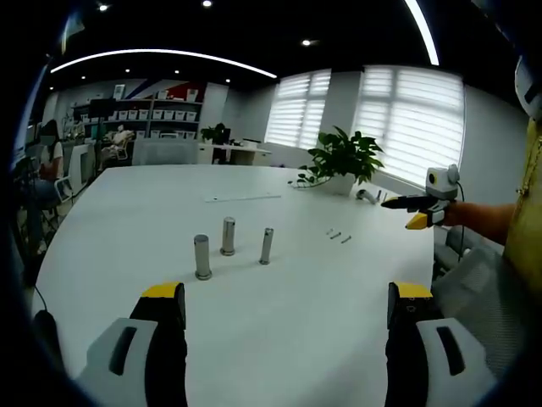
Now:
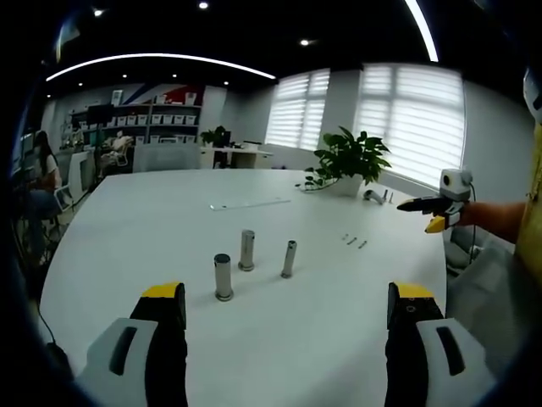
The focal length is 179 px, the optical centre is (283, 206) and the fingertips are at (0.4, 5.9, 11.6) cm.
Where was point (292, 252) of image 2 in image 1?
[269, 238]
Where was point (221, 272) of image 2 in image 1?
[200, 252]
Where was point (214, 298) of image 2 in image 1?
[194, 277]
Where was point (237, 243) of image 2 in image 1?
[222, 231]
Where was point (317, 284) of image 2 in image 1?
[294, 272]
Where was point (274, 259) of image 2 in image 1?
[254, 246]
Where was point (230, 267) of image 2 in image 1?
[208, 247]
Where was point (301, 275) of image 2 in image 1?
[280, 263]
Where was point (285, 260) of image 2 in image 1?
[263, 247]
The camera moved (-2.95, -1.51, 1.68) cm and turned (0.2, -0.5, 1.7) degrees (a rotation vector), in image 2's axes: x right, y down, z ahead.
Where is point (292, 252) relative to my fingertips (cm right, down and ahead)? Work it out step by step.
Same point in image 1: (269, 238)
Lens distortion: small
With the camera's turn undone = (269, 238) rotated by (-0.2, 0.5, -1.7) degrees = (272, 239)
Shift in x = 272 - 292 = -20 px
Pixels from centre = 272 - 283 = -11 px
Depth = (focal length · move right - pixels from centre · move ahead) / shift = (179 · (-2.95) - (-11) · 1.68) / (-20) = (-528.05 - (-18.48)) / (-20) = -509.57 / (-20) = 25.5 cm
Right of the camera = (x - centre x) · depth / focal length = (292 - 283) · 25.5 / 179 = 1.3 cm
Down from the camera = (y - centre y) · depth / focal length = (252 - 206) · 25.5 / 179 = 6.6 cm
Offset = (right, down, depth) - fingertips = (1.3, 6.6, 25.5) - (0.4, 5.9, 11.6) = (0.9, 0.7, 13.9) cm
Is that point where the fingertips would close? no
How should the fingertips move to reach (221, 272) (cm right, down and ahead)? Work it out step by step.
Same point in image 1: (200, 252)
Lens distortion: too large to triangulate
Depth ≈ 18.8 cm
Right of the camera ≈ -7.2 cm
Down from the camera ≈ 7.6 cm
Offset = (right, down, depth) - fingertips = (-7.2, 7.6, 18.8) - (0.4, 5.9, 11.6) = (-7.6, 1.7, 7.2) cm
Is that point where the fingertips would close? no
